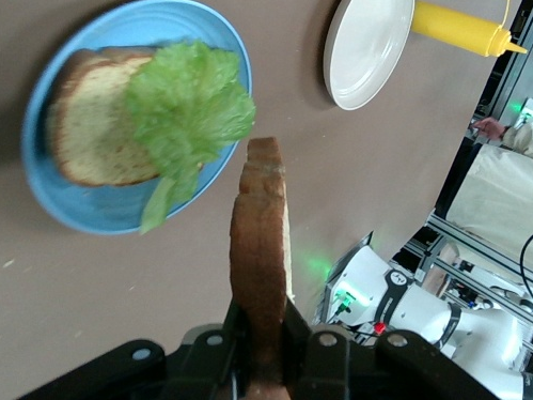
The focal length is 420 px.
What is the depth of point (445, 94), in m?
1.085
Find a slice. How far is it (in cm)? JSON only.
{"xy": [90, 126], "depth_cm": 29.5}
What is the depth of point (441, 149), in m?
1.313
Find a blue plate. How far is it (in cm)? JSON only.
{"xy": [152, 21], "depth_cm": 31.4}
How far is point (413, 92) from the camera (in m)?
0.872
